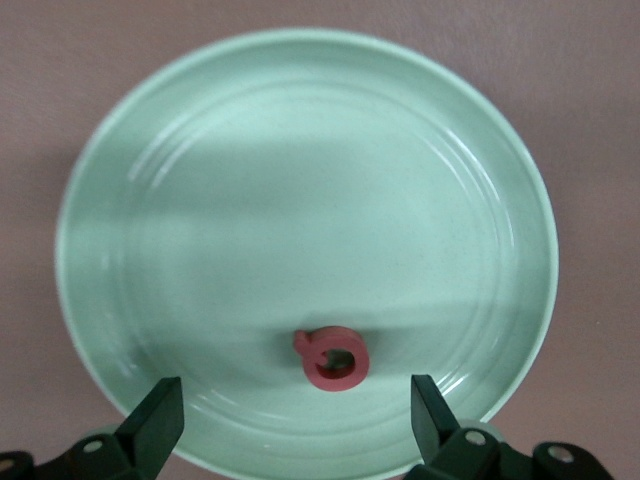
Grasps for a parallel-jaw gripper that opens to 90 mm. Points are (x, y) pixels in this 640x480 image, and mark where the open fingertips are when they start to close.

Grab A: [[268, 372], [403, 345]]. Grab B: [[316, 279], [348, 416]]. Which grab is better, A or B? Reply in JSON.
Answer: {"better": "A", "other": "blocked"}

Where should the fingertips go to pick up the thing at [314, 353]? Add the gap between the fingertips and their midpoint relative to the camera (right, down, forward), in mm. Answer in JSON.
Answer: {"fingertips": [[275, 362], [390, 351]], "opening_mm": 55, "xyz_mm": [5, 55, 184]}

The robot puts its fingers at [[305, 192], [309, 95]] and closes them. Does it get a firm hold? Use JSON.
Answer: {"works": false, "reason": "misses"}

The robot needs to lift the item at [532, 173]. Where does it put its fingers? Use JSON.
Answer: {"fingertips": [[311, 115], [315, 7]]}

